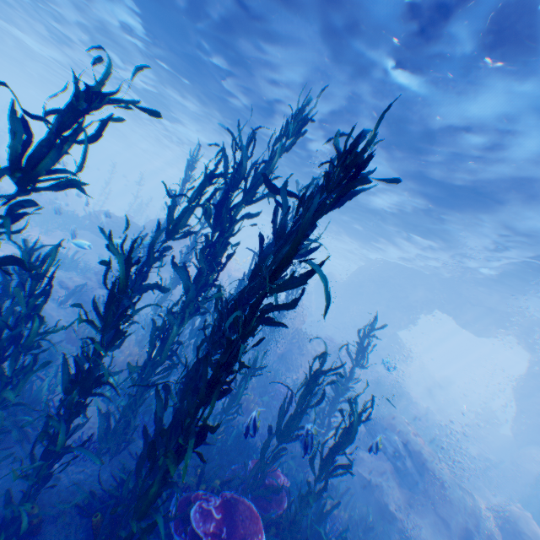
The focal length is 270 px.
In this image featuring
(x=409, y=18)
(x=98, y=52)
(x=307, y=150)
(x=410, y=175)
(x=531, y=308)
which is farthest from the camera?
(x=531, y=308)

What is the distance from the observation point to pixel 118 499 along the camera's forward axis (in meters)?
4.65

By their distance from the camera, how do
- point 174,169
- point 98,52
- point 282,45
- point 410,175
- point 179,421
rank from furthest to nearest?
point 174,169
point 98,52
point 410,175
point 282,45
point 179,421

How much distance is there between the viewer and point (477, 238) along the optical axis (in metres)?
15.2

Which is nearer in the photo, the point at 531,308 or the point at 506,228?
the point at 506,228

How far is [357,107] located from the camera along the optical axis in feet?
33.3

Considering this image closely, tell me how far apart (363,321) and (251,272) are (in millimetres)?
31230

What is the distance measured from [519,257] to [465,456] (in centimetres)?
1520

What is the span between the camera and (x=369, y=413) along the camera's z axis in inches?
672

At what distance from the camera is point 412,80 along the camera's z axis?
791 centimetres

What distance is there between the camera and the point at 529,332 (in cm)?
2331

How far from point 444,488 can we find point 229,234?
13.0m

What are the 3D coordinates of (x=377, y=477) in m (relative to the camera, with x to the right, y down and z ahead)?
(4.26, 8.21, 10.70)

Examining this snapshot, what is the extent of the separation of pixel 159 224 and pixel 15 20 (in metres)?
28.3

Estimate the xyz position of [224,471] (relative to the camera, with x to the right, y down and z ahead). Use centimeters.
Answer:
(-114, 498, 668)

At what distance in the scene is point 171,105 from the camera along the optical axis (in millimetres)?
20172

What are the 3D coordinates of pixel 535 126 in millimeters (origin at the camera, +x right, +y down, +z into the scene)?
(7187, -3896, 7312)

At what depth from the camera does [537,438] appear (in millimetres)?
21469

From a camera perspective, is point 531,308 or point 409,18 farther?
point 531,308

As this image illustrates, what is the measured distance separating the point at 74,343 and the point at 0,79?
280 feet

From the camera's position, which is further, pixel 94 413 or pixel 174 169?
pixel 174 169

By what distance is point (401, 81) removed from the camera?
26.7ft

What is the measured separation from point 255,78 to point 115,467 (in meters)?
14.1
